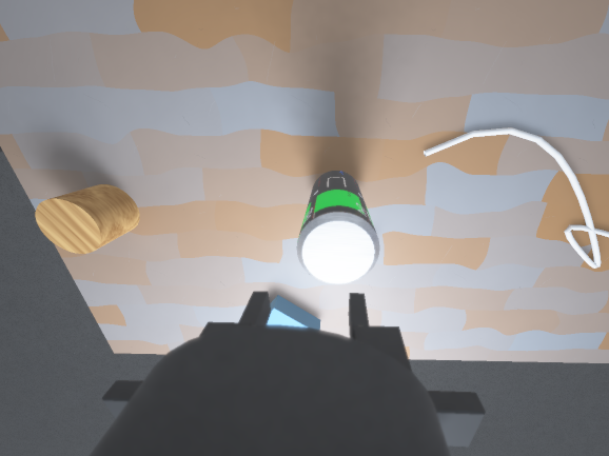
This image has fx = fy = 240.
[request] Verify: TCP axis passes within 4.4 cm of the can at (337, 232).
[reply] Yes.
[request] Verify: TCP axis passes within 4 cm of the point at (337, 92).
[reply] No.
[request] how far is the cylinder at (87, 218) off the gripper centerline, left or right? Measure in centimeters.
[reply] My estimate is 22.4 cm to the left.
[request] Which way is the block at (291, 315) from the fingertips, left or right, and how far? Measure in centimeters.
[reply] 4.5 cm to the left, approximately.
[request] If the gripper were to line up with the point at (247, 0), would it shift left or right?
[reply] For the point at (247, 0), it's left.
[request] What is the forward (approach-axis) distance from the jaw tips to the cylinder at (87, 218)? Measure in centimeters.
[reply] Looks like 11.3 cm.
